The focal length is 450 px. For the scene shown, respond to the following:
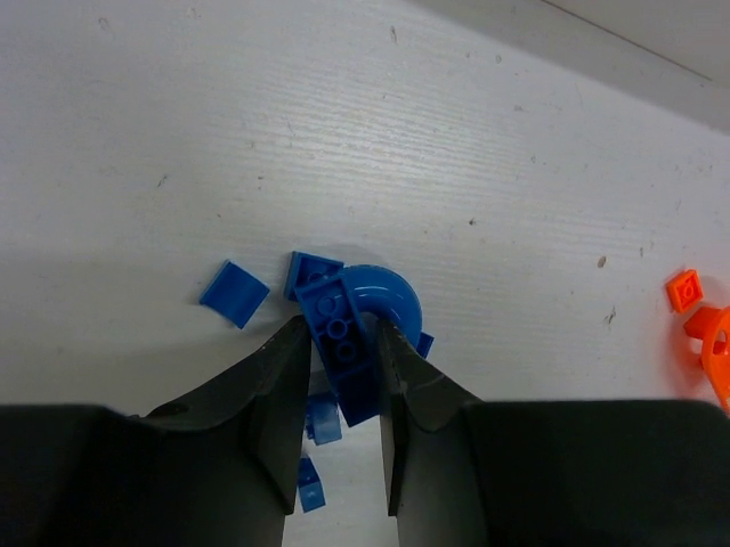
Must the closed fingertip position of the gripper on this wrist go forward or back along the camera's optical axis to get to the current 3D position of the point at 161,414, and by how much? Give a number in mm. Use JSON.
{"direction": "back", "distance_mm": 77}

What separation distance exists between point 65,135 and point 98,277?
4.1 centimetres

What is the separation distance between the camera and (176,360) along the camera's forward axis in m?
0.14

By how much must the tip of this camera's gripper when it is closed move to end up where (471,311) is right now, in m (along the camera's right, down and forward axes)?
(0.047, -0.004, 0.028)

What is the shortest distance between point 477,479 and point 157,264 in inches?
4.95

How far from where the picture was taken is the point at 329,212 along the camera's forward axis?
0.503ft

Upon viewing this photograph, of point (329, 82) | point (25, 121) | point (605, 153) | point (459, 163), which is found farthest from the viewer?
point (605, 153)

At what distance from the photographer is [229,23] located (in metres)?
0.14

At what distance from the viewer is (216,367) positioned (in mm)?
146

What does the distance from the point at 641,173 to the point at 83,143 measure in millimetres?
218

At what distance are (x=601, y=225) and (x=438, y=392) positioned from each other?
15.0 cm

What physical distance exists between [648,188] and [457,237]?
10.2 cm

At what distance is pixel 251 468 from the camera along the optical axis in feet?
0.22

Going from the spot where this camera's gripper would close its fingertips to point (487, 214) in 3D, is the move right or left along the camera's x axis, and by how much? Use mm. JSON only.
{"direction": "right", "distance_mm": 53}

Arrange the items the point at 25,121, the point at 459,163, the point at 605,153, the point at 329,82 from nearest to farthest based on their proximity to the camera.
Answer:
the point at 25,121, the point at 329,82, the point at 459,163, the point at 605,153

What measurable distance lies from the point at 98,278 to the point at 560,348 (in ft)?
0.59

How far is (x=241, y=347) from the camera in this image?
148mm

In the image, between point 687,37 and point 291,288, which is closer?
point 291,288

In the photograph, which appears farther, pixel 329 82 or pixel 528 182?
pixel 528 182

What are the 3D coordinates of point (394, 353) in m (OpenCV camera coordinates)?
(0.006, 0.018, 0.109)

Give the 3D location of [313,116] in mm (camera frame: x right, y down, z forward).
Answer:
(-18, -54, 147)

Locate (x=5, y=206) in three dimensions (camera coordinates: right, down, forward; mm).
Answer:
(-100, -20, 122)

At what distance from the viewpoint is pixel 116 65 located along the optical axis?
127mm

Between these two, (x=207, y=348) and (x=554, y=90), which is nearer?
(x=207, y=348)

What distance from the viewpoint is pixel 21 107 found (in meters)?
0.12

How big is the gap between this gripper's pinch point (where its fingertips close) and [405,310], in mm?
20

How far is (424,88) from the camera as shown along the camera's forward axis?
0.524ft
